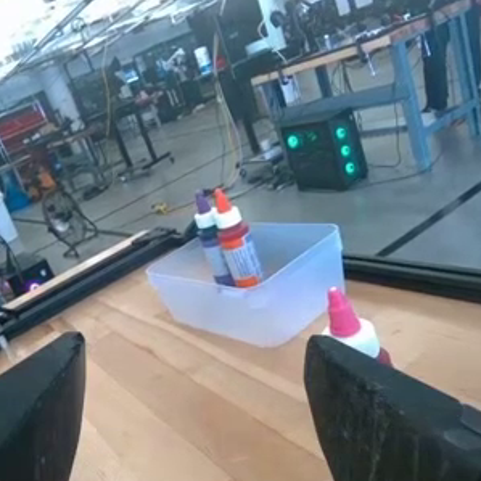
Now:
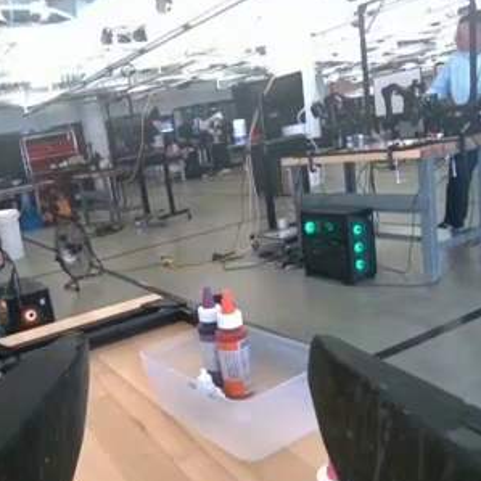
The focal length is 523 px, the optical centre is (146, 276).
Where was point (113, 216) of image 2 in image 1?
[96, 177]
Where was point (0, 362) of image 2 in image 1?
[2, 326]
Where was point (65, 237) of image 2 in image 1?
[53, 207]
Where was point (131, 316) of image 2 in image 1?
[124, 253]
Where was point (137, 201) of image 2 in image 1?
[117, 157]
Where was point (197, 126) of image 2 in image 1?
[161, 68]
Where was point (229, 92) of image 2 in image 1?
[185, 25]
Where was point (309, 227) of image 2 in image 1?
[292, 141]
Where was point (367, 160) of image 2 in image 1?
[337, 59]
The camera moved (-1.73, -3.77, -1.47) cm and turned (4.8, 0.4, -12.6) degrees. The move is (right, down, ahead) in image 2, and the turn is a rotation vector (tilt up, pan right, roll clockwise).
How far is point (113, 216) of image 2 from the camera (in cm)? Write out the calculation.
Same point in image 1: (96, 177)
Lens distortion: small
Without the rotation = (96, 177) rotated by (-4.8, -0.4, 12.6) degrees = (111, 213)
Parallax in y = 213 - 216 = -3 px, too small to triangulate
Depth ≈ 503.9 cm
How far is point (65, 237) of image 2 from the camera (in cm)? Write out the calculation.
Same point in image 1: (53, 207)
Lens distortion: small
Without the rotation = (53, 207) rotated by (-4.8, -0.4, 12.6) degrees = (63, 232)
Parallax in y = 232 - 237 = -5 px, too small to triangulate
Depth ≈ 450.6 cm
